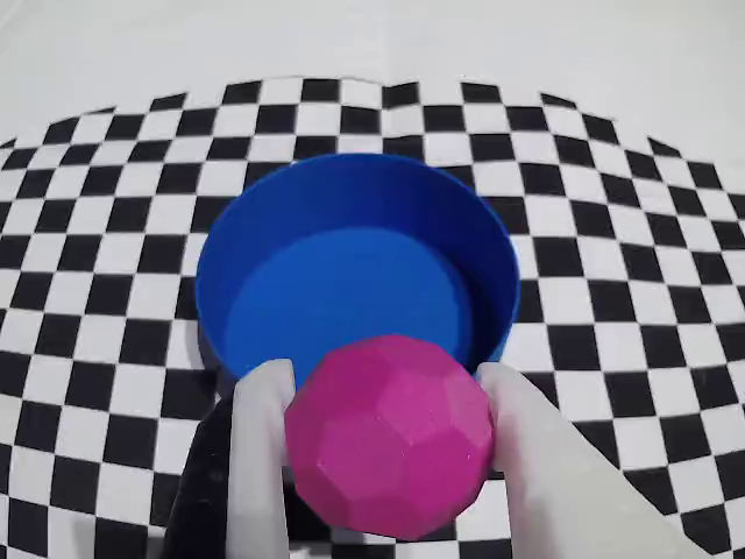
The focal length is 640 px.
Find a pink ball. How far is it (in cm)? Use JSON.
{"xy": [390, 448], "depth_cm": 9.2}
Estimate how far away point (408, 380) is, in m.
0.10
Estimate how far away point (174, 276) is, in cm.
23.4
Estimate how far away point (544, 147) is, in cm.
28.9
